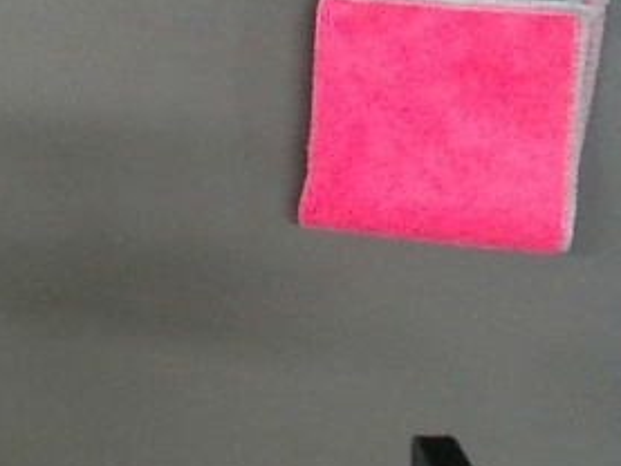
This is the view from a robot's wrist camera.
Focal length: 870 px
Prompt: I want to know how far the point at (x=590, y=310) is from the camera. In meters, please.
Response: 0.432 meters

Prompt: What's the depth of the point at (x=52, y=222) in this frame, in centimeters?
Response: 43.9 centimeters

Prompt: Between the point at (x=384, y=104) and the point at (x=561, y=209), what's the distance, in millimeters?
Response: 91 millimeters

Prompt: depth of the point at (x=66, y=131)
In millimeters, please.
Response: 425 millimeters

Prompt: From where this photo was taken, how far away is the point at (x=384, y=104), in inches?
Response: 15.6 inches

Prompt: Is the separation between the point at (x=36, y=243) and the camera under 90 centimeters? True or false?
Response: true

